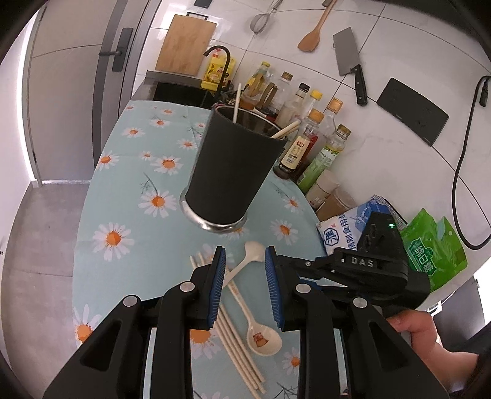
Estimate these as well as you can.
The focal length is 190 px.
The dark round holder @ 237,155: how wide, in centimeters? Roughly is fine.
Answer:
10
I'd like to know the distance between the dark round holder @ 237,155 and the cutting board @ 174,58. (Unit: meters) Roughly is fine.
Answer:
1.02
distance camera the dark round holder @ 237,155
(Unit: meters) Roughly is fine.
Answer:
0.21
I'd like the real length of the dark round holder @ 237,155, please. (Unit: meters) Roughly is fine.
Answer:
0.19
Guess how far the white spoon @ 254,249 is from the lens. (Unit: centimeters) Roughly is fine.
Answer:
28
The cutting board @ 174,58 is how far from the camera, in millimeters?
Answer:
769
